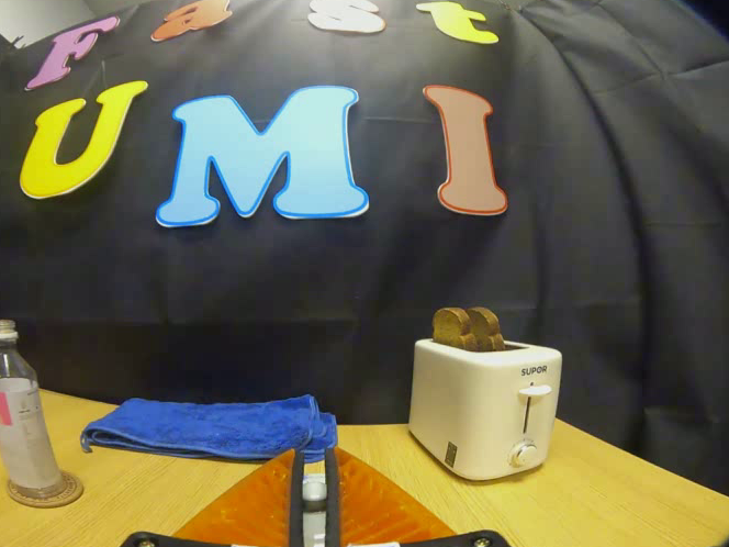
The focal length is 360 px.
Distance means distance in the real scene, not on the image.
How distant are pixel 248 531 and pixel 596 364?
71.5cm

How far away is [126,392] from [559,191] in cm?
95.2

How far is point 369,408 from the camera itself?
1.779 feet

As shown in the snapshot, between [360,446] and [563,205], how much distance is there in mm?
634

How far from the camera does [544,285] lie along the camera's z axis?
2.031 feet

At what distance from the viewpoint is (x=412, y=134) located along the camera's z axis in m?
0.605

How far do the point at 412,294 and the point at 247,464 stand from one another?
381 millimetres

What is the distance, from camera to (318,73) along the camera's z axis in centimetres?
59.2

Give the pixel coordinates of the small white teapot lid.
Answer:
(315, 489)

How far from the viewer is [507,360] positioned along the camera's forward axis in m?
0.329

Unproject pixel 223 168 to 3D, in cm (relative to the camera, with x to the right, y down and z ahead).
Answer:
(-22.9, -20.5, 53.3)

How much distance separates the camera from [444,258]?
1.936 feet

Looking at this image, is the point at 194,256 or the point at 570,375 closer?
the point at 194,256

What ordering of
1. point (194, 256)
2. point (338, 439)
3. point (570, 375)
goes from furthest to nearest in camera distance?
point (570, 375), point (194, 256), point (338, 439)

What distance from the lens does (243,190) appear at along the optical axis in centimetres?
53.5

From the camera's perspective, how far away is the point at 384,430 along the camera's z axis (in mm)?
513

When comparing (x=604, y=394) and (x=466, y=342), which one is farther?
(x=604, y=394)

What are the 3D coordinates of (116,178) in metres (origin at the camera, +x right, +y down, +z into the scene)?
(-0.431, -0.206, 0.494)
